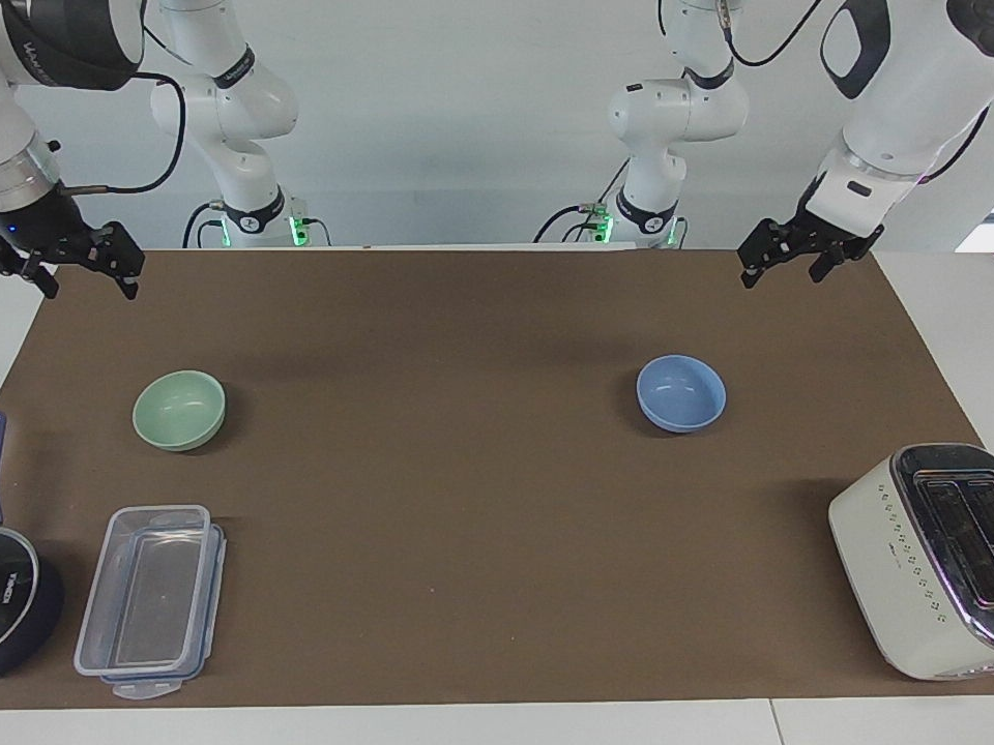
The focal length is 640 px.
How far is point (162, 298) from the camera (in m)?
1.16
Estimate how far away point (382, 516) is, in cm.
92.5
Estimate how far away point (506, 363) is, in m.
1.09
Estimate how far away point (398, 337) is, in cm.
112.0
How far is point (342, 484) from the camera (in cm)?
95.4
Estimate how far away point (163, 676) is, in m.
0.79
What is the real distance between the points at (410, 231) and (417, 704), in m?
1.52
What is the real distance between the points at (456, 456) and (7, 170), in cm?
66.3
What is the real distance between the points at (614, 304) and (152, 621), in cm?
89.6
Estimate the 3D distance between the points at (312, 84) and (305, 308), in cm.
77.6
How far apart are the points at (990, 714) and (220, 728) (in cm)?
95.0
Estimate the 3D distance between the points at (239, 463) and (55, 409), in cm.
32.4
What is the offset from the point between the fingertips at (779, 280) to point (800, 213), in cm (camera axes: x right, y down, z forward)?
-3.1, -5.8, -10.6
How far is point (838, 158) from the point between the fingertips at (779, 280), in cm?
20.8
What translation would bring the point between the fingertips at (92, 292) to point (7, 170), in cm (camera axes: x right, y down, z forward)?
3.6, -8.0, -19.2
